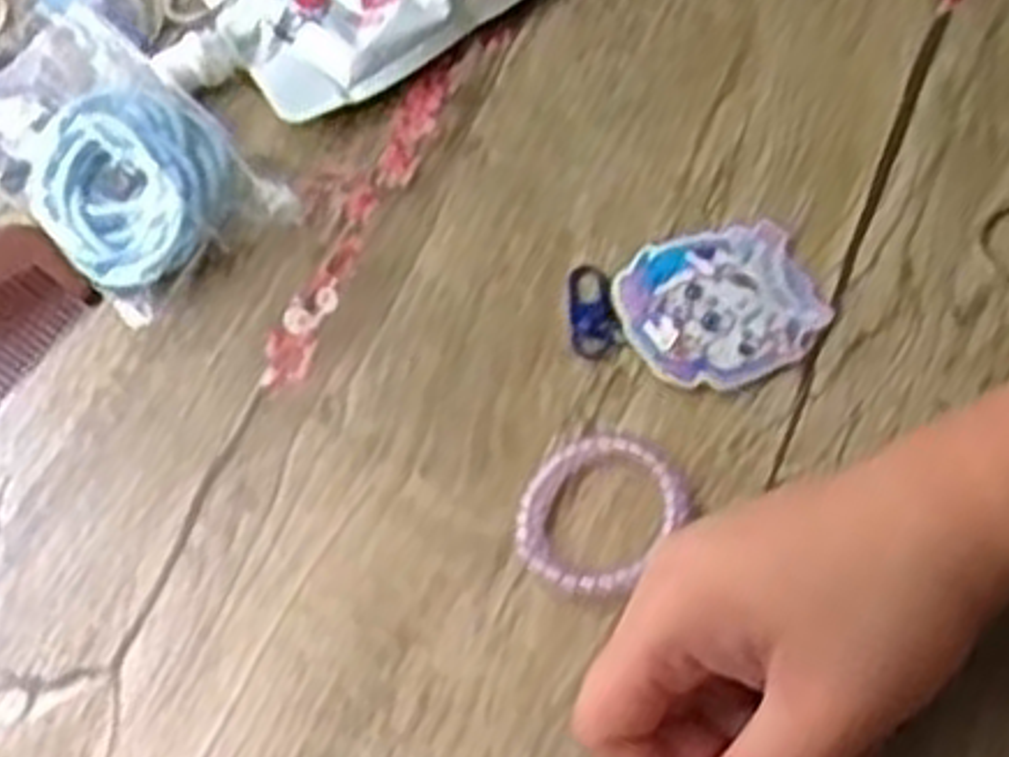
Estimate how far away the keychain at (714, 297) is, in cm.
50.8
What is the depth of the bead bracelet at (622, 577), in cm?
48.0
